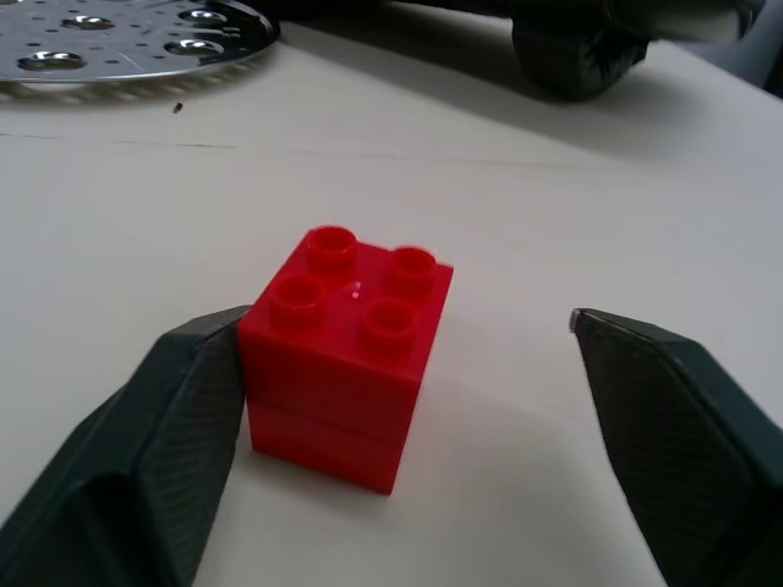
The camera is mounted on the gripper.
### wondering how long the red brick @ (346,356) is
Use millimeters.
47

